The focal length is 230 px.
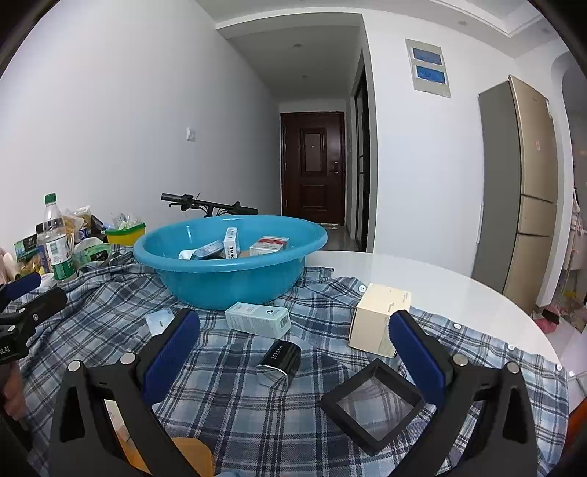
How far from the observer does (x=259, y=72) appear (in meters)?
2.41

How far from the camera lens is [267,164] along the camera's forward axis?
326.0 centimetres

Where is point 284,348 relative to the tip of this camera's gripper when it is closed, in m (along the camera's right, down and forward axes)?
(-0.009, 0.063, 0.072)

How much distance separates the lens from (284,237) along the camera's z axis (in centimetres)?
47.1

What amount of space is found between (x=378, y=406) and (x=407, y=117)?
1.69 metres

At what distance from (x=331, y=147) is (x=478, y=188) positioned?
3.02 meters

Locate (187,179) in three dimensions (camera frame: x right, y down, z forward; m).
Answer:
(-0.706, -0.440, 1.362)

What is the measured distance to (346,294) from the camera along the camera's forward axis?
36.4 cm

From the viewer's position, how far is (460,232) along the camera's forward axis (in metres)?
1.41

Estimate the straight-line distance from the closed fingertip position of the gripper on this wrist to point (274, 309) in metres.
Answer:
0.13

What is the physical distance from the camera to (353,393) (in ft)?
0.55

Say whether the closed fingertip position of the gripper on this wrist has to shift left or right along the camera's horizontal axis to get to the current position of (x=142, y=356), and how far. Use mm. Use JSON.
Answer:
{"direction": "left", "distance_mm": 53}

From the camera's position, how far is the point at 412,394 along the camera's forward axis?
5.55 inches

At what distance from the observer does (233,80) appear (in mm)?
1779

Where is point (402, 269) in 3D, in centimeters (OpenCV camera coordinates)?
(24.8, 5.4, 46.5)

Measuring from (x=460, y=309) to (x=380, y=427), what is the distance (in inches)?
10.72

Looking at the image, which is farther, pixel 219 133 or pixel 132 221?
pixel 219 133

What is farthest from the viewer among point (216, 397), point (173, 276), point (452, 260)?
point (452, 260)

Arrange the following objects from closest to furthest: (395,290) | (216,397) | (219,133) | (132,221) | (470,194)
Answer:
(216,397) → (395,290) → (132,221) → (470,194) → (219,133)

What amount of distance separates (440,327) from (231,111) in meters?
2.30

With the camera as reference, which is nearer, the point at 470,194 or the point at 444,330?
the point at 444,330

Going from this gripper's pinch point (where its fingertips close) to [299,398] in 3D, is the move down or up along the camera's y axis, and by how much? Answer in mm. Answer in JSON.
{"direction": "down", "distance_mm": 101}

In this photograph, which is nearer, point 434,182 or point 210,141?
point 434,182

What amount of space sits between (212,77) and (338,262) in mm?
1855

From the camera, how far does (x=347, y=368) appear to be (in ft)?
0.63

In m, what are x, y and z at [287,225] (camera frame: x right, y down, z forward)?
(-0.011, -0.044, 0.499)

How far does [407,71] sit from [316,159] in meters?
2.91
